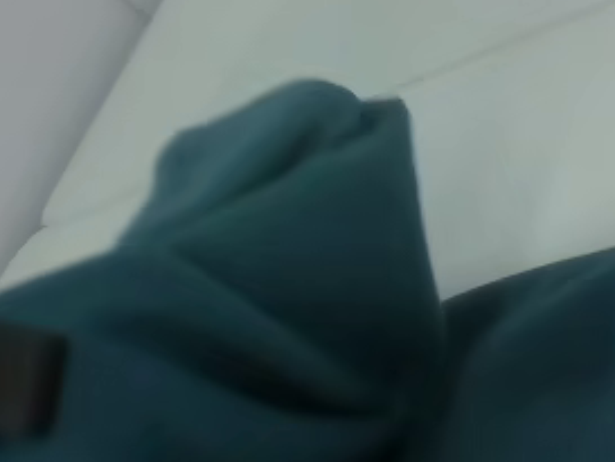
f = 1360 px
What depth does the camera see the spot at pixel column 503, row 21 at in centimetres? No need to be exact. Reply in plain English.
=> 59 cm from the camera.
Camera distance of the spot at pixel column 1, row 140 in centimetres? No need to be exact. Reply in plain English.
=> Somewhere near 99 cm.
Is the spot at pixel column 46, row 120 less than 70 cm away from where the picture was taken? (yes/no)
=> No
